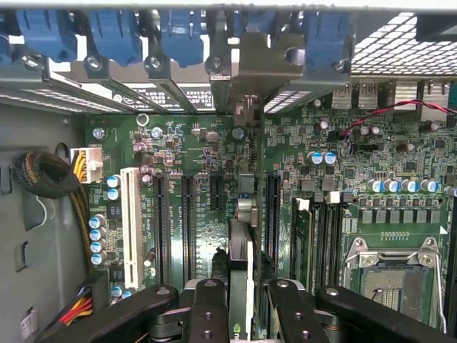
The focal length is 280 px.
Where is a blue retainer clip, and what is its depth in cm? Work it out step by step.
Pixel: (118, 35)
Opposite edges: (94, 41), (136, 31)
Size in the image = sqrt((136 - 94)^2 + (41 - 31)^2) = 43 px
Physical size: about 1.2 cm
Distance = focal length * physical size / size in the image = 280 * 1.2 / 43 = 7.8 cm
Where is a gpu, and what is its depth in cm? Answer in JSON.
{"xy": [242, 249], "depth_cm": 13.1}
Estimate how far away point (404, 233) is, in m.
0.21
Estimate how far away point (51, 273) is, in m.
0.17
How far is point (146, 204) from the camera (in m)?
0.21
